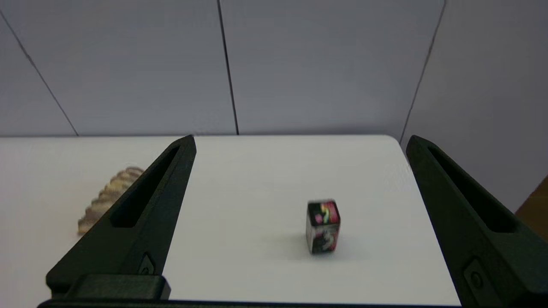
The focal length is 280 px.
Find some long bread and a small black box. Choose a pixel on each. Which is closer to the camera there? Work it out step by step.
Long bread: at (107, 197), depth ≈ 46.5 cm
Small black box: at (323, 225), depth ≈ 37.1 cm
Comparison: 37.1 < 46.5
Closer to the camera: small black box
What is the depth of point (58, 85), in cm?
58.9
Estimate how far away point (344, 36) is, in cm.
52.3
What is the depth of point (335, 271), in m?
0.403
